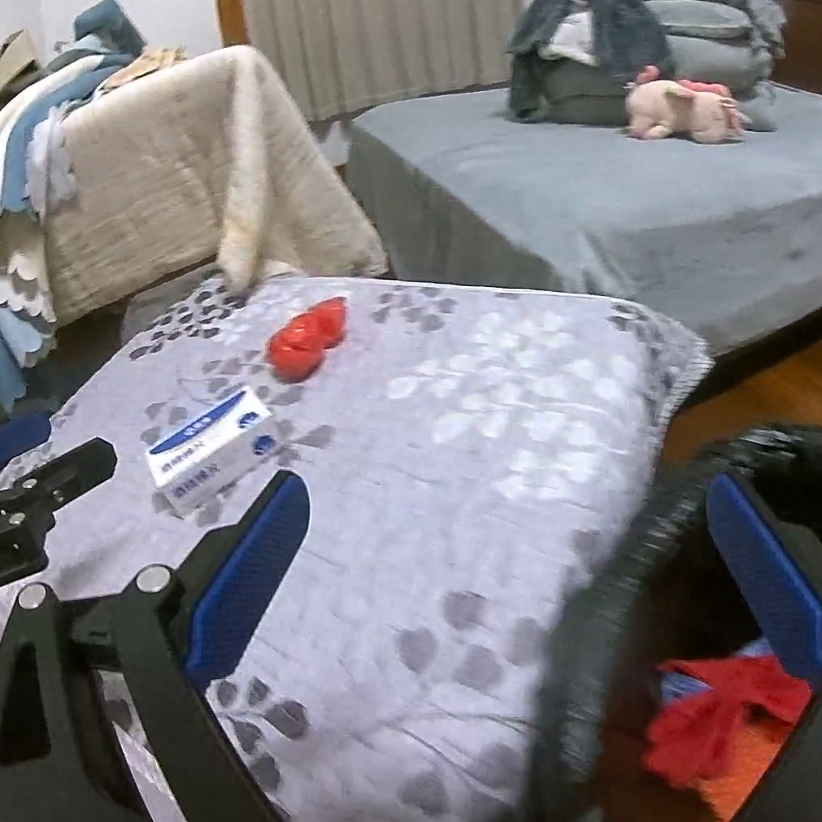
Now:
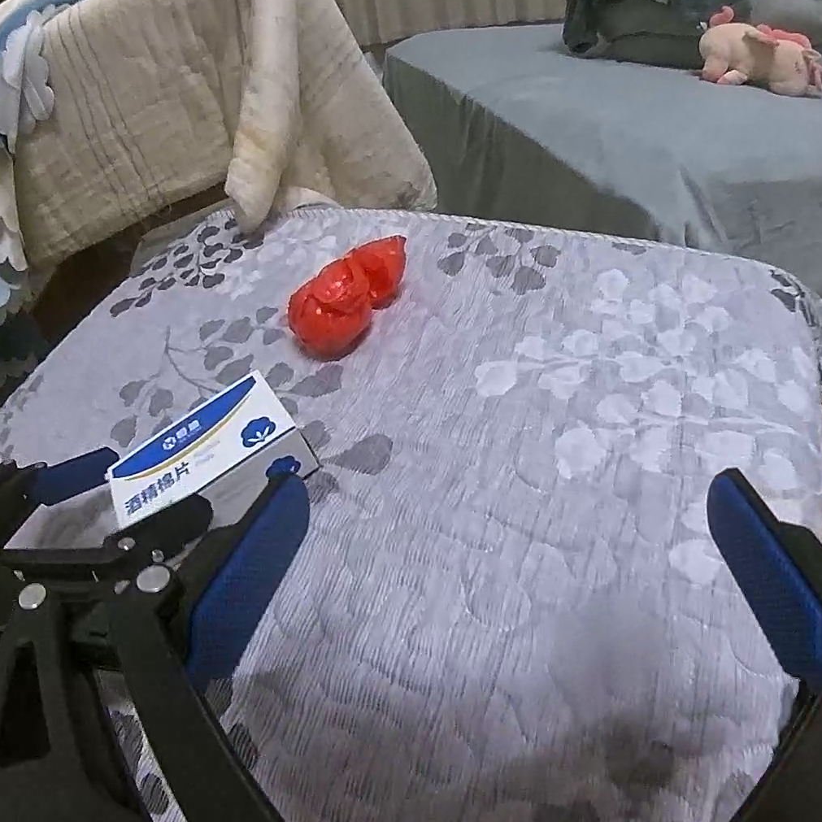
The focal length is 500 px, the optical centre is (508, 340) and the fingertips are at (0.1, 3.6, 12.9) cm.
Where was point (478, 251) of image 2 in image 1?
[400, 305]
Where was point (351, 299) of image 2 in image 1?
[308, 339]
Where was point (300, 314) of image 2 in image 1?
[274, 351]
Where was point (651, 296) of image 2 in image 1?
[516, 328]
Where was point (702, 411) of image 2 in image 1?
[534, 400]
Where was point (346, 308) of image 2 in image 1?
[305, 345]
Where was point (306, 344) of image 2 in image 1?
[279, 372]
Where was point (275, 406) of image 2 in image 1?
[259, 406]
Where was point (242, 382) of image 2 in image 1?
[237, 394]
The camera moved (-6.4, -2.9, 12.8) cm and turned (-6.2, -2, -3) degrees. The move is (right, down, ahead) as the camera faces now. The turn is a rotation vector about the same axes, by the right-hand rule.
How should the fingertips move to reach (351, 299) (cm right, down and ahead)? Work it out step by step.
Same point in image 1: (308, 339)
Lens distortion: too large to triangulate
Estimated depth ≈ 26.9 cm
Right of the camera ≈ -8.8 cm
Down from the camera ≈ -2.3 cm
Offset = (right, down, depth) - fingertips = (-8.8, -2.3, 26.9) - (0.1, 3.6, 12.9) = (-8.9, -5.9, 14.0) cm
Between the fingers? no
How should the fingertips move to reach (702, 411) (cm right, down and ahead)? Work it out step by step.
Same point in image 1: (534, 400)
Lens distortion: too large to triangulate
Estimated depth ≈ 22.6 cm
Right of the camera ≈ 9.3 cm
Down from the camera ≈ 3.4 cm
Offset = (right, down, depth) - fingertips = (9.3, 3.4, 22.6) - (0.1, 3.6, 12.9) = (9.2, -0.2, 9.7) cm
Between the fingers? no
